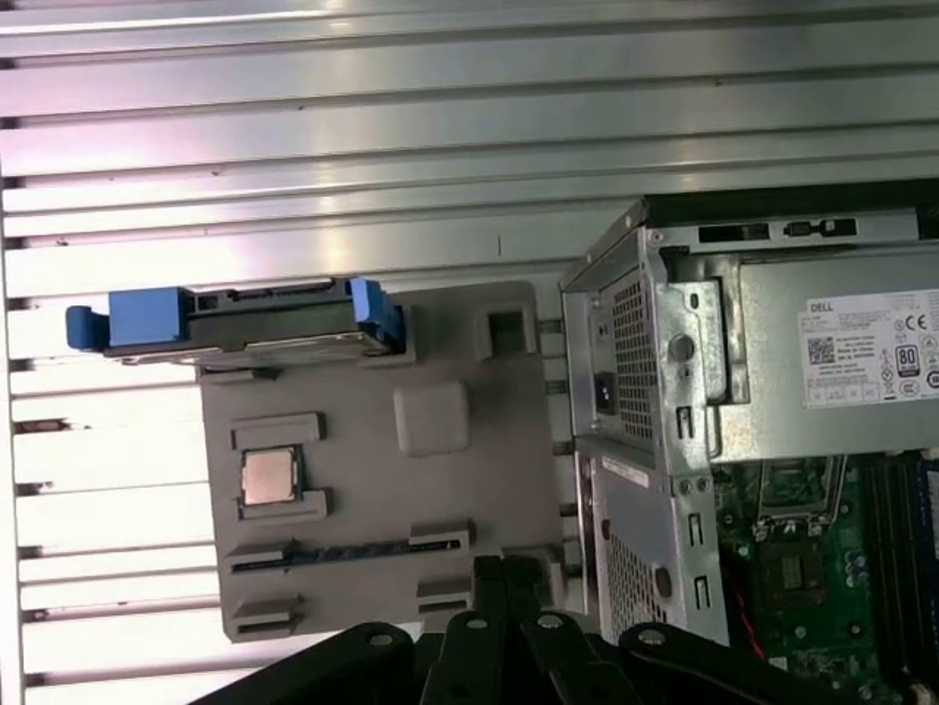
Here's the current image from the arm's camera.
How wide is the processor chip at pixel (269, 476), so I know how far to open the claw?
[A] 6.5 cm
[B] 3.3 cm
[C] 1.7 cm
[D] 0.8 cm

B

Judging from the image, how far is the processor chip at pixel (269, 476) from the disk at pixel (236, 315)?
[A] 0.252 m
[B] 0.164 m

B

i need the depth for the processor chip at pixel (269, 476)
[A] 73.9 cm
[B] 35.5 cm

B

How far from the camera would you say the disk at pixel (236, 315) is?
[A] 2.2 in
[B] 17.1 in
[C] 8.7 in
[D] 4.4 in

C

